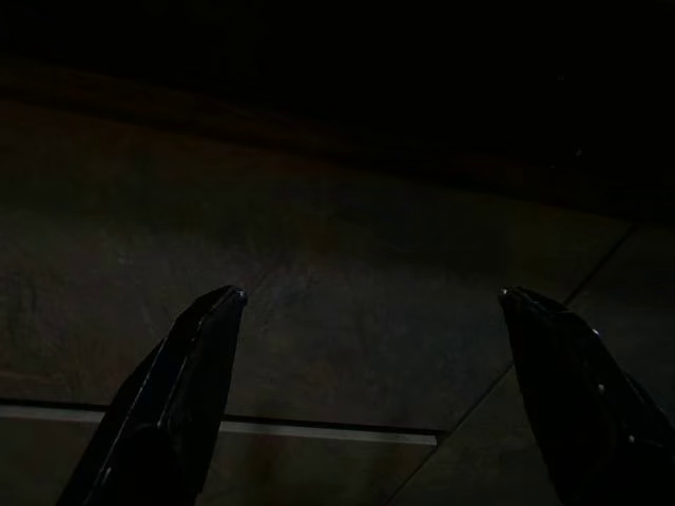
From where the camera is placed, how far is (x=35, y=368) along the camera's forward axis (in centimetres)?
21.5

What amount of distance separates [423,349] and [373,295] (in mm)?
50

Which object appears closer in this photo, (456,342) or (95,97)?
(95,97)

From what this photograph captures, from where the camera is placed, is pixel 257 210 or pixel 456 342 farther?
pixel 456 342

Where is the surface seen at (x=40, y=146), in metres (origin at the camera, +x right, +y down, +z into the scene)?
(-0.099, -0.034, 0.139)

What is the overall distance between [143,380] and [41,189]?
4.51 inches

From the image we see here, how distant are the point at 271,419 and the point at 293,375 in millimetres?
47

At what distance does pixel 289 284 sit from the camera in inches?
7.34

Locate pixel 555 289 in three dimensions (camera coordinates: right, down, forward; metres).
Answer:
(0.100, 0.019, 0.197)

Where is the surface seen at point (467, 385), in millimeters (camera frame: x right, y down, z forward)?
(74, 79, 247)

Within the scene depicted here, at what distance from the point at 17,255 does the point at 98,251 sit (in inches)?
1.27

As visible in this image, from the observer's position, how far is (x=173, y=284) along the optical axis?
0.599 feet

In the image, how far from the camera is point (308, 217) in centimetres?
16.4

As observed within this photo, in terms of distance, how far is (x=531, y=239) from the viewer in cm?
17.7

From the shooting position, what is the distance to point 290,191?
156 millimetres

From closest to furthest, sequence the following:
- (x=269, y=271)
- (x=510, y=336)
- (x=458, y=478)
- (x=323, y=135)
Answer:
(x=510, y=336)
(x=323, y=135)
(x=269, y=271)
(x=458, y=478)

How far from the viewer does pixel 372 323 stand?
0.675 ft

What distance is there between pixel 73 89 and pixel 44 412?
20.2 centimetres

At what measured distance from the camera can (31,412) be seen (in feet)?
0.79

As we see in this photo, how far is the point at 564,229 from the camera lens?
0.17 m

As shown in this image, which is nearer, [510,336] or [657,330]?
[510,336]

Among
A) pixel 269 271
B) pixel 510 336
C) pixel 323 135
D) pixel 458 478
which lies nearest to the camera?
pixel 510 336

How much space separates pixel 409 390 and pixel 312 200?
0.14 m
